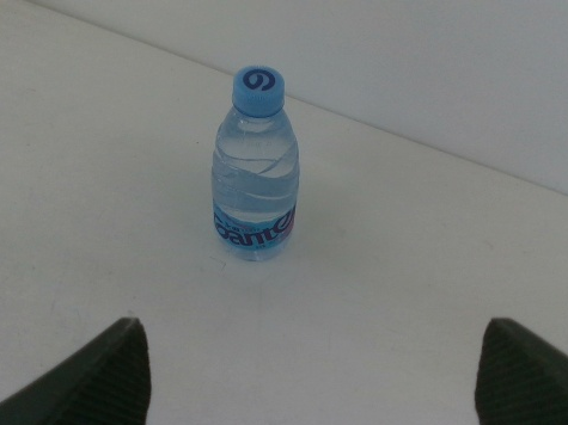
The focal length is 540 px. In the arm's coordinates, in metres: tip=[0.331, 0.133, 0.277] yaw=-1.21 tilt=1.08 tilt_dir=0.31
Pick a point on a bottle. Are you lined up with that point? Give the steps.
Bottle: pixel (257, 168)
Going straight down, the gripper lands: below the image
Offset right in the image ≈ -0.010 m
Offset up in the image ≈ 0.210 m
Image right, in the arm's axes = (cos(yaw), sin(yaw)) = (cos(-1.21), sin(-1.21)) = (0.353, -0.936)
Image up, in the arm's axes = (-sin(yaw), cos(yaw)) = (0.936, 0.353)
Move = offset right × image right + offset up × image up = -0.010 × (0.353, -0.936) + 0.210 × (0.936, 0.353) = (0.193, 0.083) m
Target = tip + move = (0.331, 0.133) + (0.193, 0.083) = (0.524, 0.216) m
Length of the move = √(0.193² + 0.083²) = 0.210 m
Lined up (within 0.02 m)? 0.210 ≥ 0.02, so no
